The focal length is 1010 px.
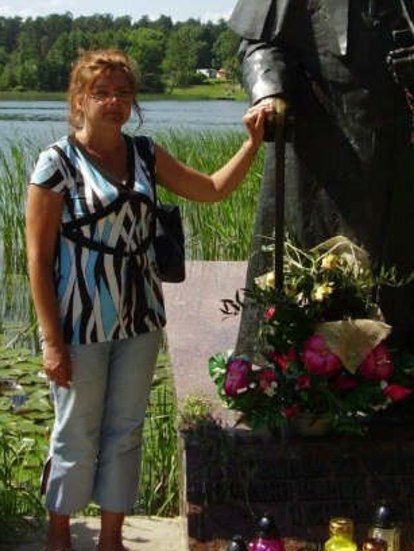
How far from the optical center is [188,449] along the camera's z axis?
323cm

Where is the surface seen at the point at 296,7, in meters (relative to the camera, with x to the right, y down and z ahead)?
(0.30, -0.91, 3.39)

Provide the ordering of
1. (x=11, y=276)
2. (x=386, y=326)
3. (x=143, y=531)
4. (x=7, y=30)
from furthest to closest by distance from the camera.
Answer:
(x=7, y=30) → (x=11, y=276) → (x=143, y=531) → (x=386, y=326)

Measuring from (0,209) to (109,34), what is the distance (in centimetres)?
1108

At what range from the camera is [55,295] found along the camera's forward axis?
3107mm

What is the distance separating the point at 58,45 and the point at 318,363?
35.0 metres

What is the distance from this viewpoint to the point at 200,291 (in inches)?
213

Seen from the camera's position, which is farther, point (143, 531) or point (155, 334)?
point (143, 531)

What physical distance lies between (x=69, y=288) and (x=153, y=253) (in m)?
0.32

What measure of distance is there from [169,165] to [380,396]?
1031 millimetres

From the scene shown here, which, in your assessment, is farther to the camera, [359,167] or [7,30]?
[7,30]

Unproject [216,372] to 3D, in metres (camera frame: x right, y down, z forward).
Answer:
(0.03, 0.35, 3.63)

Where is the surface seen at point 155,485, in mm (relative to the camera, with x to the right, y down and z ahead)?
(-223, 913, 4434)

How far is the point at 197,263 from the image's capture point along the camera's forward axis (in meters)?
6.35

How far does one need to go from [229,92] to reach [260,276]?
12.0 ft

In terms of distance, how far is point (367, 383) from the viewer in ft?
10.5

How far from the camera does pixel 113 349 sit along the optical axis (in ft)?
10.7

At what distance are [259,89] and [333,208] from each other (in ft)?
1.61

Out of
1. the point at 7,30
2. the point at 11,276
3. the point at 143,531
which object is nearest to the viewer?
the point at 143,531

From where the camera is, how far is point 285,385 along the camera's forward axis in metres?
3.21

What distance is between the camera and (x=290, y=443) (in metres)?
3.25

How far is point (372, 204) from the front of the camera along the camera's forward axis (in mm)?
3417
